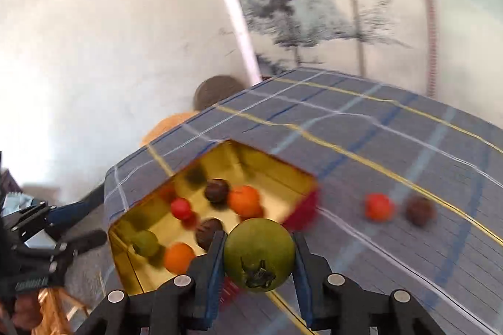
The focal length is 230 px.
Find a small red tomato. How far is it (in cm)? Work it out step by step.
Pixel: (181, 209)
Edge pixels: (177, 197), (184, 220)
Size in pixels = sqrt((184 - 177)^2 + (220 - 197)^2) = 24 px
Actual size: about 3.2 cm
Depth = focal length * actual size / size in pixels = 230 * 3.2 / 24 = 30.7 cm
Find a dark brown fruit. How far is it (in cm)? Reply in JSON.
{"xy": [207, 227], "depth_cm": 25.2}
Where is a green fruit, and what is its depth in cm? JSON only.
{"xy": [260, 250], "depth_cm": 9.9}
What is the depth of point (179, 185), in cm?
32.1
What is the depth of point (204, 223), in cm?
25.7
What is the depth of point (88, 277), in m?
1.116
